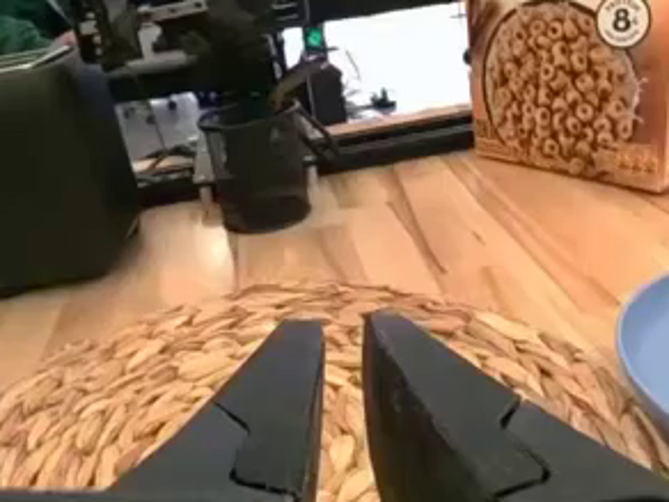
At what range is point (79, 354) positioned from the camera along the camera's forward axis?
1.466 feet

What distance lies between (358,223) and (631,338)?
26.7 cm

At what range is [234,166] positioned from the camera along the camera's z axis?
2.106ft

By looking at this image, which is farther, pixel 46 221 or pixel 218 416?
pixel 46 221

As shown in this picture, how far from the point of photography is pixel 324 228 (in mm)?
633

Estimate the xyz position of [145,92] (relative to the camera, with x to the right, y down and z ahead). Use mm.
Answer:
(-321, -268, 1224)

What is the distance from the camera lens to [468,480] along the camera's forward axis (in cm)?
6.9

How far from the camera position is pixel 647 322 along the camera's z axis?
0.43 meters

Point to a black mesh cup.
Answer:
[255, 166]

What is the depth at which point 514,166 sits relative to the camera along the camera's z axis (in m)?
0.70

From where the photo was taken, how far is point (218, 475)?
0.06 meters

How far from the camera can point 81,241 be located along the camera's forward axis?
57.3 centimetres

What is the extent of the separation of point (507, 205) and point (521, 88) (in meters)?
0.11

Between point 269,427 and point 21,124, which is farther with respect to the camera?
point 21,124

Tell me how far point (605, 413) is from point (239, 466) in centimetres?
32.7

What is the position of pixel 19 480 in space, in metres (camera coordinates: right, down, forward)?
(-0.153, 0.111, 0.354)

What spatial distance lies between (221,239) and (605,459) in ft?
1.92

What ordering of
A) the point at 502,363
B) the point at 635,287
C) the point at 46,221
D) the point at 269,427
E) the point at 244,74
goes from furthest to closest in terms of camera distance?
the point at 244,74 → the point at 46,221 → the point at 635,287 → the point at 502,363 → the point at 269,427
